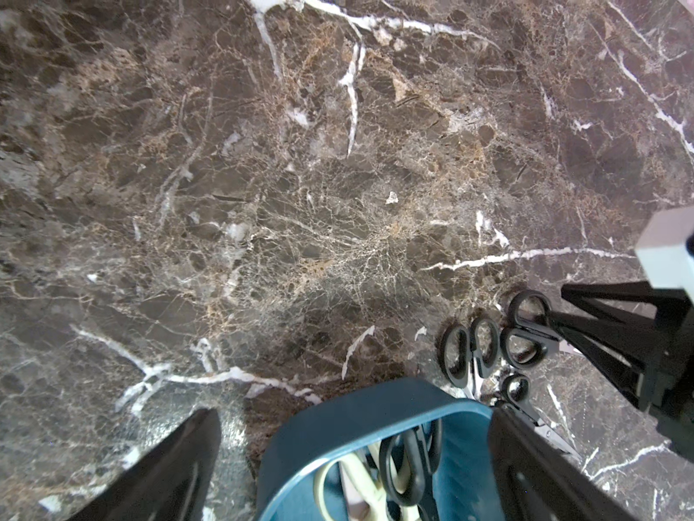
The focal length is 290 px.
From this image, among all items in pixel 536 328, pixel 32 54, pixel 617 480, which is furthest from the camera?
pixel 617 480

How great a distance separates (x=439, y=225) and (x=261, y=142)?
5.61 inches

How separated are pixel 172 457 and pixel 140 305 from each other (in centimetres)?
12.3

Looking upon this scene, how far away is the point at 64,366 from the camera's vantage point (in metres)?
0.16

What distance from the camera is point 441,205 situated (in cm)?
23.2

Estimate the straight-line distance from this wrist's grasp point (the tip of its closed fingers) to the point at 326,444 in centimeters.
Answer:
6.5

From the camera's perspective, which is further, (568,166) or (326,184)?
(568,166)

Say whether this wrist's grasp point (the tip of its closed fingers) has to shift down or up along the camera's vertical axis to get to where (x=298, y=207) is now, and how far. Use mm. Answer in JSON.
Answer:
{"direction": "up", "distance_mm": 83}

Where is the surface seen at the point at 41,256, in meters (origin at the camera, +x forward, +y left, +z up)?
(0.154, 0.157, 0.002)

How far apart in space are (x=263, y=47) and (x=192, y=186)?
9.2 cm

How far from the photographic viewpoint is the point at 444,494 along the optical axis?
9.38 inches

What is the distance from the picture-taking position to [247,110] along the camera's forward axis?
181 mm

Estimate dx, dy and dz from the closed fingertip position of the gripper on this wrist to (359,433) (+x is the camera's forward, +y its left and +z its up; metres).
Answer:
(0.054, -0.004, -0.033)

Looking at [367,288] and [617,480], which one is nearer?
[367,288]

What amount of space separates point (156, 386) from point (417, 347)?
17.7 cm

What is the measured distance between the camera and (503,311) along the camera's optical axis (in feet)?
0.86

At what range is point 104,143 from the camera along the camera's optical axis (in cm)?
15.9

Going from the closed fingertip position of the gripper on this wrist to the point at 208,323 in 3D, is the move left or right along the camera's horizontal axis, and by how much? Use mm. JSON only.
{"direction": "left", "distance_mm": 87}

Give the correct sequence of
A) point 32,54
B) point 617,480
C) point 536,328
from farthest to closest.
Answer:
point 617,480
point 536,328
point 32,54

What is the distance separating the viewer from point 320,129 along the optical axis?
7.74 inches

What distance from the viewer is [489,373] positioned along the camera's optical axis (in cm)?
25.1

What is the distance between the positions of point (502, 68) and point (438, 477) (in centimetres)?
32.4

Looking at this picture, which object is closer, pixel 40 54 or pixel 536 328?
pixel 40 54

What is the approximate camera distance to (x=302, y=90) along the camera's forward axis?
0.628 ft

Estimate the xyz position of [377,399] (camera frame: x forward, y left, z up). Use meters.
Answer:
(0.186, -0.020, -0.083)

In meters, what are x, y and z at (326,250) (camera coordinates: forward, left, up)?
(0.203, 0.014, 0.007)

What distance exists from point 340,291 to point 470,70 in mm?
196
